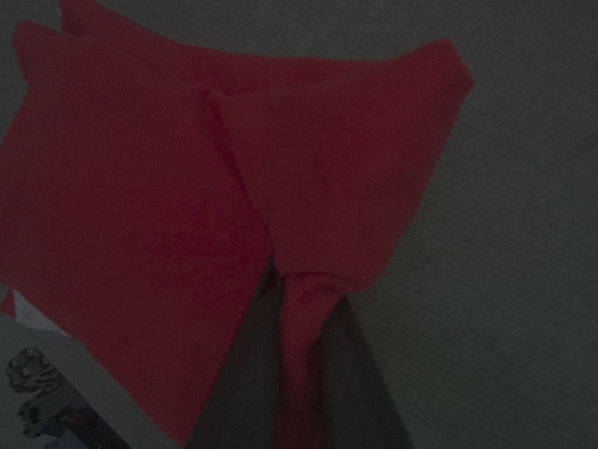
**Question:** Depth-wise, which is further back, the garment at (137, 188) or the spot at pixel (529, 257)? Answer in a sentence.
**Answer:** Of the garment at (137, 188) and the spot at pixel (529, 257), the more remote from the camera is the garment at (137, 188).

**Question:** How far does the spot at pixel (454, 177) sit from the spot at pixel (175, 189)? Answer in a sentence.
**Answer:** As the crow flies, the spot at pixel (175, 189) to the spot at pixel (454, 177) is 4.4 inches.

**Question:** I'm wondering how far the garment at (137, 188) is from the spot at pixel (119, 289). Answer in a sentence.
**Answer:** The real-world distance between the spot at pixel (119, 289) and the garment at (137, 188) is approximately 1.9 inches.

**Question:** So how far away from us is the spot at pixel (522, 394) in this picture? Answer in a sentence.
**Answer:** The distance between the lens and the spot at pixel (522, 394) is 4.1 inches.

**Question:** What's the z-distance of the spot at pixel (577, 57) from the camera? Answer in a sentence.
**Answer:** Measured from the camera, the spot at pixel (577, 57) is 4.4 inches away.

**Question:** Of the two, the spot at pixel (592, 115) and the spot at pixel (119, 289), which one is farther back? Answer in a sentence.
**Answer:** Out of the spot at pixel (592, 115) and the spot at pixel (119, 289), the one further from the camera is the spot at pixel (119, 289).

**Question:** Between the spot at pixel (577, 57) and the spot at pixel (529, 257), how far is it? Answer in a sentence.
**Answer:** The direct distance between the spot at pixel (529, 257) and the spot at pixel (577, 57) works out to 3.0 inches.

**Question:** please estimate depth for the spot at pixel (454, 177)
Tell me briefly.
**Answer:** The depth of the spot at pixel (454, 177) is 4.6 inches.

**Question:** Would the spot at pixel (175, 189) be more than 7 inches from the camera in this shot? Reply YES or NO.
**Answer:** NO

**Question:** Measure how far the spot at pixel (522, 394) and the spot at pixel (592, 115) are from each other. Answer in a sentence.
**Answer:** Going straight from the spot at pixel (522, 394) to the spot at pixel (592, 115) covers 3.9 inches.

